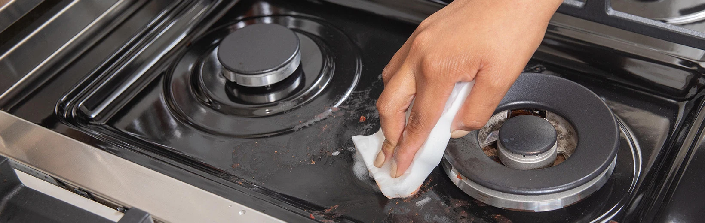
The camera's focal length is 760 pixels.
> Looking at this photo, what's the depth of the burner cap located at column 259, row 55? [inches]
26.2 in from the camera.
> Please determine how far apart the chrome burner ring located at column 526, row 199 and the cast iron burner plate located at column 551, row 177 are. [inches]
Approximately 0.9 in.
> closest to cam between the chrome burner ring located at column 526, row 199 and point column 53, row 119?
I'd say the chrome burner ring located at column 526, row 199.
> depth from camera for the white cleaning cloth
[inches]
Maybe 21.8 in.
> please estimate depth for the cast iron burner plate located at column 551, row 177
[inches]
I'd estimate 20.9 in.
